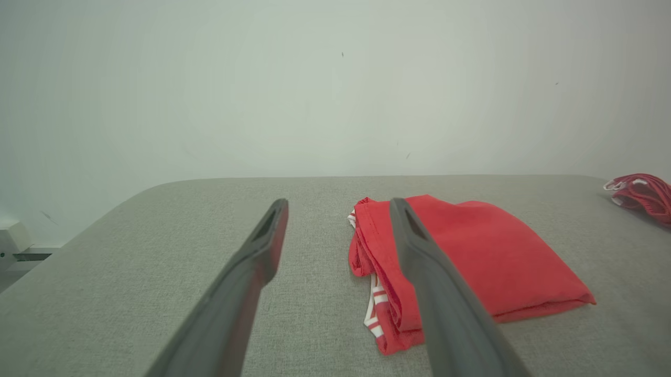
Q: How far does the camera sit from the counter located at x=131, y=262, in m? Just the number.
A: 0.297
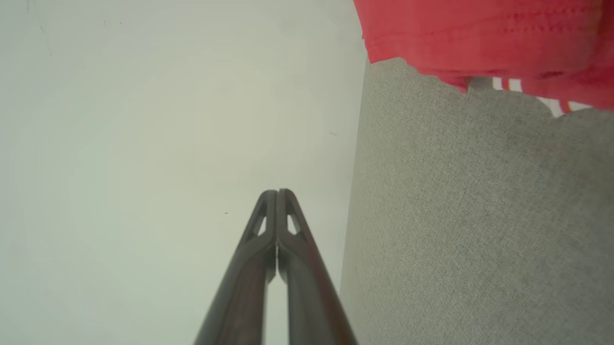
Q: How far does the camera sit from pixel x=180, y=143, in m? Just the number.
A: 0.551
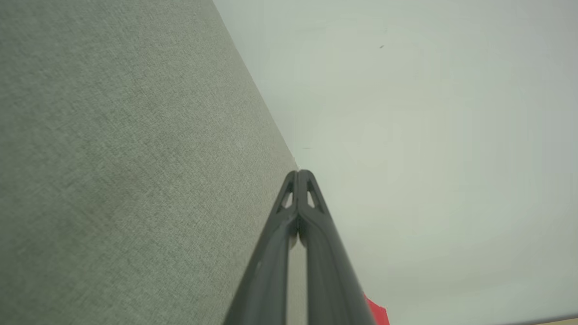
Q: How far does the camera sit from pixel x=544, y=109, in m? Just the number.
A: 0.505
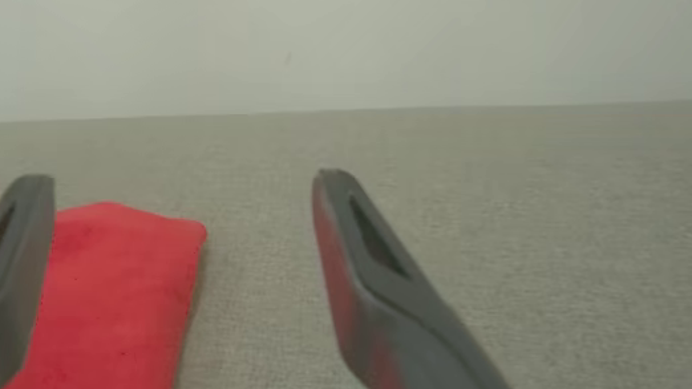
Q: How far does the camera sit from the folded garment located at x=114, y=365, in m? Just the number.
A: 0.230
